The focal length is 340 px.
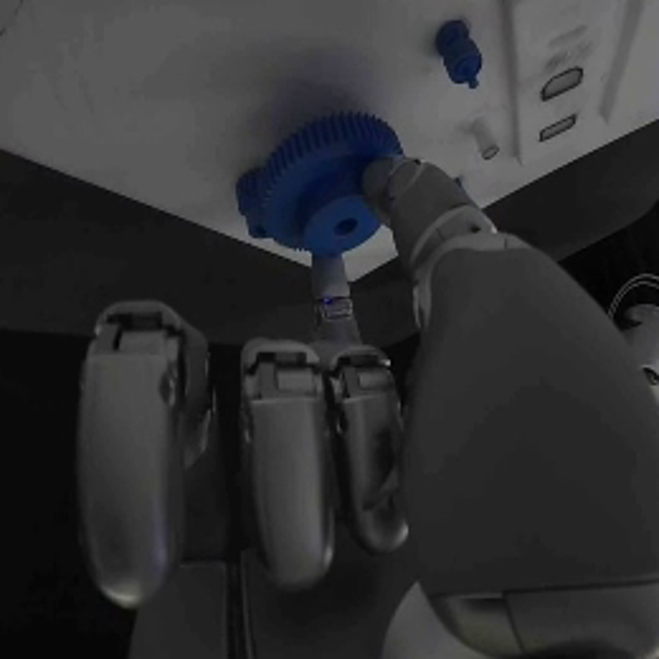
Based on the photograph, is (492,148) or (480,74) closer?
(480,74)

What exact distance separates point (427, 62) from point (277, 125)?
6.3 centimetres

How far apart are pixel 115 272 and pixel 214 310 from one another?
0.317 ft

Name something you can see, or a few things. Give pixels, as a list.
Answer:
- blue gear (315, 186)

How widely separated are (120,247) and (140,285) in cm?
4.2

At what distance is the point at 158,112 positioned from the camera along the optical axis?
0.345ft

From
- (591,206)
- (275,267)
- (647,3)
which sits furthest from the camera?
(591,206)

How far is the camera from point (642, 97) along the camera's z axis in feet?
0.44

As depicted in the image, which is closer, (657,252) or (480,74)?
(480,74)

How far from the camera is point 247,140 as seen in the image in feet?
0.43

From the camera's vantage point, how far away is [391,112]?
0.446ft

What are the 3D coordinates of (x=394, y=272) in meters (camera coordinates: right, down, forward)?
(0.062, -0.044, 0.318)

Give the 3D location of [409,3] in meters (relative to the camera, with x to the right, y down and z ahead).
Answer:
(0.022, -0.087, 0.090)

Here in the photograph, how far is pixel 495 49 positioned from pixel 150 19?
126 mm

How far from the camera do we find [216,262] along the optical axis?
209mm

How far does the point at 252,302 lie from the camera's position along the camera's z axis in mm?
282

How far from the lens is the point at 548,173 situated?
21.7 centimetres

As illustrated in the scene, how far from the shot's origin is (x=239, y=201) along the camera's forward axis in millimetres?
148
